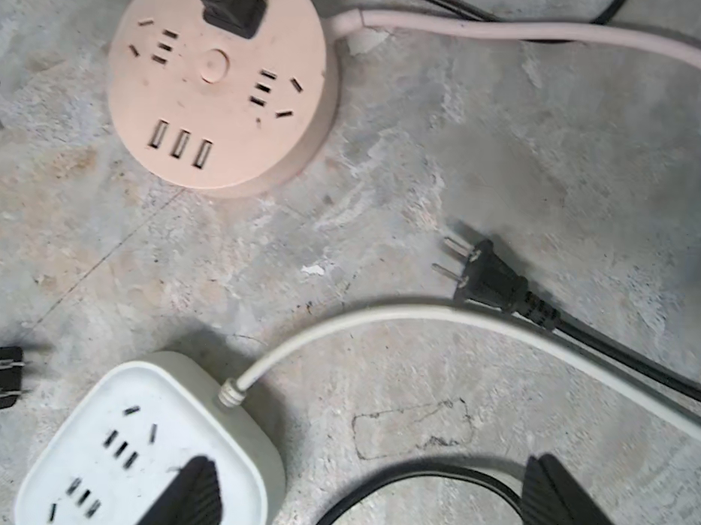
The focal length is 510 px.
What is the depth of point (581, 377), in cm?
23.2
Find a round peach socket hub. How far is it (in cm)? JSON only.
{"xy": [221, 104], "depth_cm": 23.6}
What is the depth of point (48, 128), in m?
0.28
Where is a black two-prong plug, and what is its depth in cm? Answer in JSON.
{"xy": [491, 285], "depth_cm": 22.5}
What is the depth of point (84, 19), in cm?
28.4
